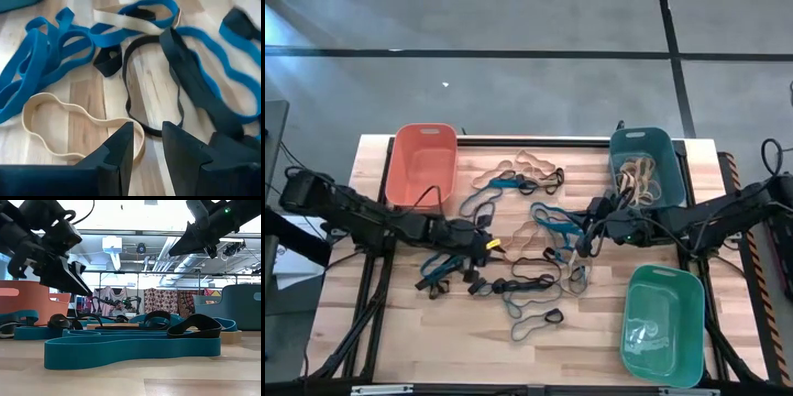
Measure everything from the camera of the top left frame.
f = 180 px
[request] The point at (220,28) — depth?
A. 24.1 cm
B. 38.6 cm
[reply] A
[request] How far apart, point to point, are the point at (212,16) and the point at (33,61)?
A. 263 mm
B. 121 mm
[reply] A
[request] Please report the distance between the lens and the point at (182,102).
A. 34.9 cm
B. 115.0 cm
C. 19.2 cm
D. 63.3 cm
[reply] C
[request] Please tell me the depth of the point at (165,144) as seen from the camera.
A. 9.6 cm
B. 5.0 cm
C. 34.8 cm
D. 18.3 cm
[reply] A
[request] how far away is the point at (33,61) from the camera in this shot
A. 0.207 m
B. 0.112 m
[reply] A
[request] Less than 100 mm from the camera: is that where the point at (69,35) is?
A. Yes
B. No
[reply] B
